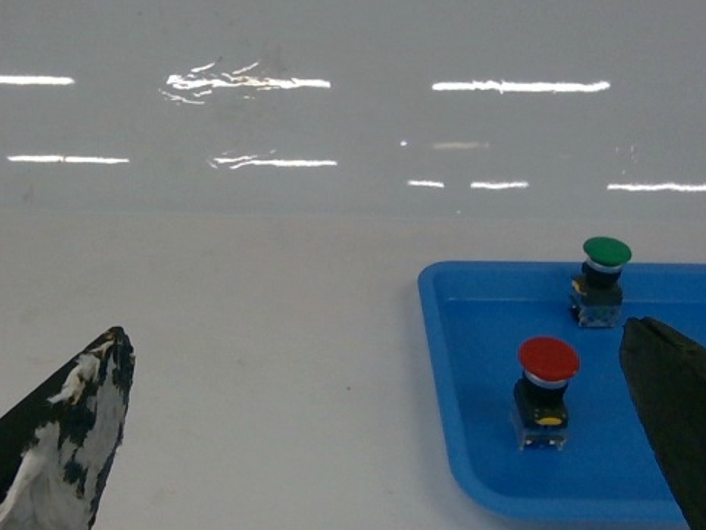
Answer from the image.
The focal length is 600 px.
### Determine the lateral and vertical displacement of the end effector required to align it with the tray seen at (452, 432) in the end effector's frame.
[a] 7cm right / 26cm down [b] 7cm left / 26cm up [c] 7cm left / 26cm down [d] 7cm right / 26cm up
[a] 7cm right / 26cm down

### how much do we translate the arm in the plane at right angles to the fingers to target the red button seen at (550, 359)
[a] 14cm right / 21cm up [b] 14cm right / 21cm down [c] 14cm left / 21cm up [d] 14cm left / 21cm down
[b] 14cm right / 21cm down

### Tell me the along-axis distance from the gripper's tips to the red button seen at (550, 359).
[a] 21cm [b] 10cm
[a] 21cm

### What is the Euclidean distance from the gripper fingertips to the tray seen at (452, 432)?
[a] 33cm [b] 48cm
[a] 33cm

